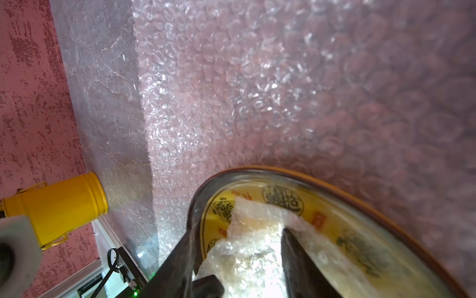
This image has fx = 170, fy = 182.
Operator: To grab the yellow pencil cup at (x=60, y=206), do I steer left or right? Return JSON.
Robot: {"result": "left"}
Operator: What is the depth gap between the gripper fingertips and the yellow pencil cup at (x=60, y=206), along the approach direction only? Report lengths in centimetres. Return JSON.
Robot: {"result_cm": 15}
